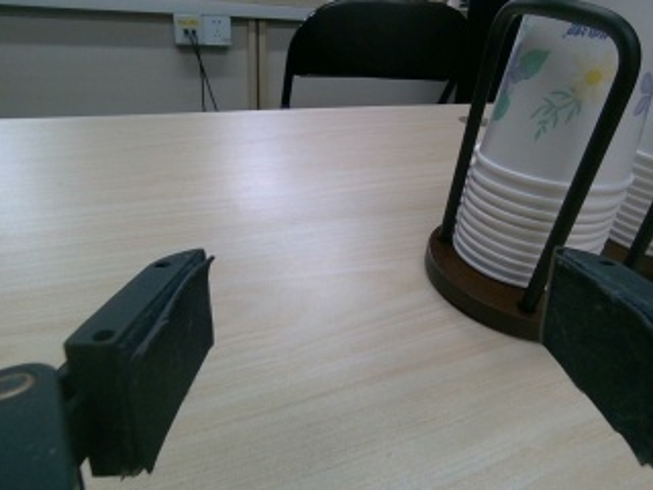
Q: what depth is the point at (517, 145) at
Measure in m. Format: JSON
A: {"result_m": 0.190}
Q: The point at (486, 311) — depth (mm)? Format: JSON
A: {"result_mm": 200}
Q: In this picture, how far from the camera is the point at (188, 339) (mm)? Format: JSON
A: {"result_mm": 86}
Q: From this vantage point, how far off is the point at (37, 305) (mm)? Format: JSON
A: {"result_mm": 201}
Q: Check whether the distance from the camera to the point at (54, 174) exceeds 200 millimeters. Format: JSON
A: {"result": true}
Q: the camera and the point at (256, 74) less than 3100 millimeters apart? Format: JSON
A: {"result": true}
